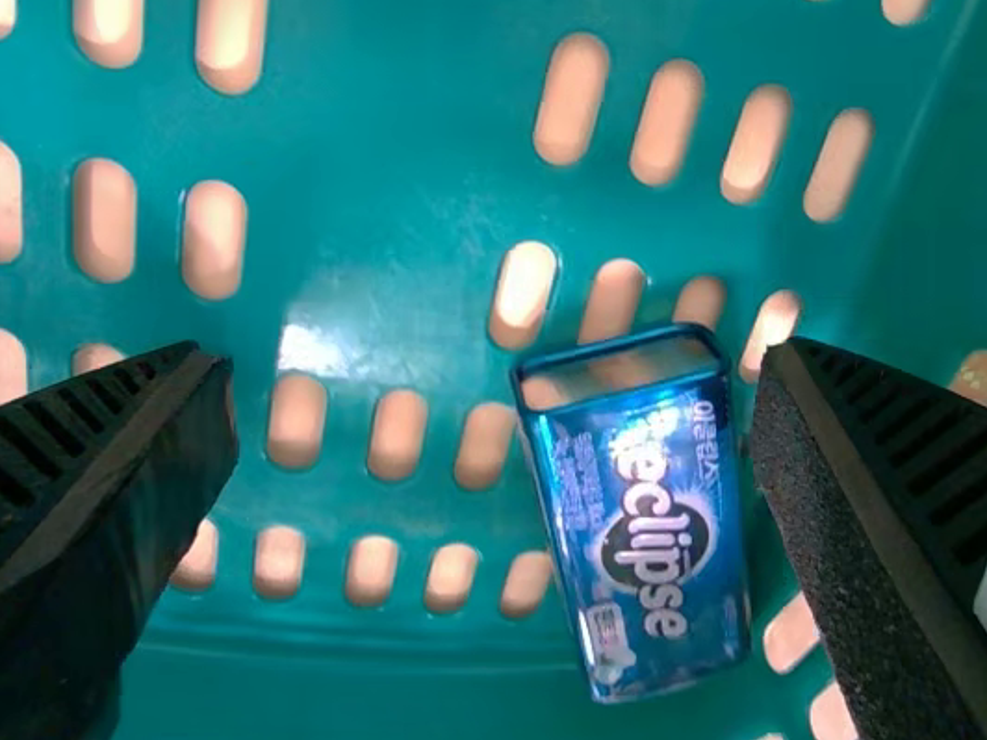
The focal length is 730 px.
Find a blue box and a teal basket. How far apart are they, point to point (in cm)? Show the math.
Blue box: at (626, 416), depth ≈ 12.9 cm
Teal basket: at (919, 180), depth ≈ 13.8 cm
Offset in the image plane ≈ 7.2 cm
Depth offset = 13.8 − 12.9 = 0.9 cm
Straight-line distance = √(offset in the image plane² + depth offset²) = √(7.2² + 0.9²) = 7.3 cm
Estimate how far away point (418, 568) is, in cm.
16.4
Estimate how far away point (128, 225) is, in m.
0.126
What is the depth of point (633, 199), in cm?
13.6
